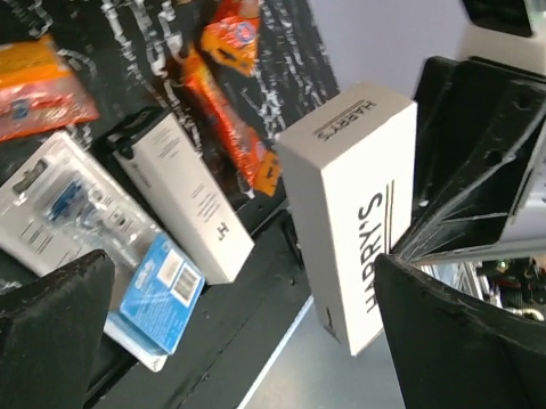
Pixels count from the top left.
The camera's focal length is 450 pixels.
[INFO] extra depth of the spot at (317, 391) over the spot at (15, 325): 502 mm
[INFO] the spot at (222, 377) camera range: 444 mm
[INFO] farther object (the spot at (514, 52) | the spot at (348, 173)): the spot at (514, 52)
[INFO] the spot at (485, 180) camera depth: 256 mm
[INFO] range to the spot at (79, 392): 114 mm
